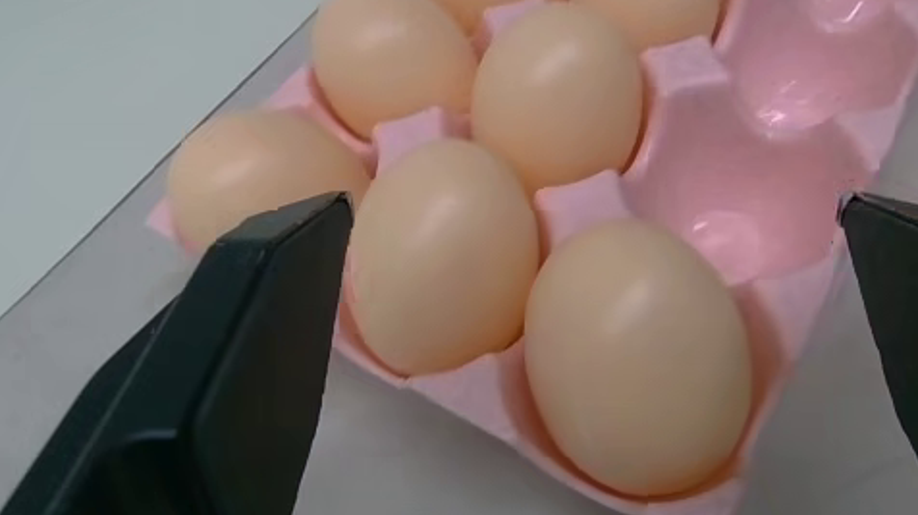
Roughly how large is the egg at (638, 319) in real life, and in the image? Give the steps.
Real size: about 4.6 cm
Endpoints: (638, 220), (638, 498)
Size in the image = 498 - 220 = 278 px
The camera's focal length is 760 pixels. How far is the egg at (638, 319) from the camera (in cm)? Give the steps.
Depth = focal length * real size / size in the image = 760 * 4.6 / 278 = 12.6 cm
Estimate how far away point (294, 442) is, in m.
0.08
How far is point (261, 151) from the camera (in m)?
0.16
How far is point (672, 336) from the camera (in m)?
0.12
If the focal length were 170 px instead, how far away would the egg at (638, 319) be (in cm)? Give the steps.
Depth = focal length * real size / size in the image = 170 * 4.6 / 278 = 2.8 cm
